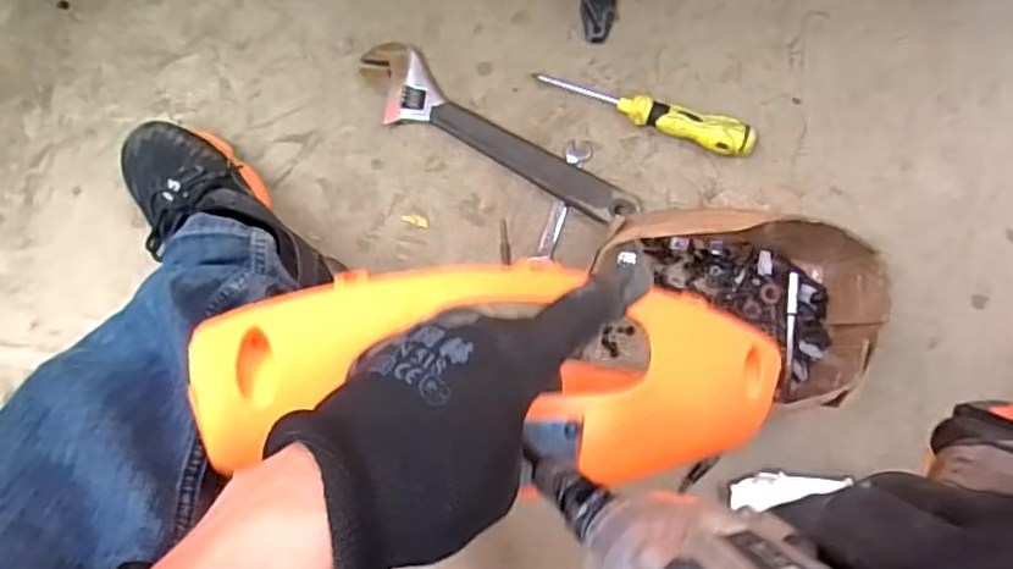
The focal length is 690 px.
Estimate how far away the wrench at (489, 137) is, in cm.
63.5
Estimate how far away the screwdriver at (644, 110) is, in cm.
61.6
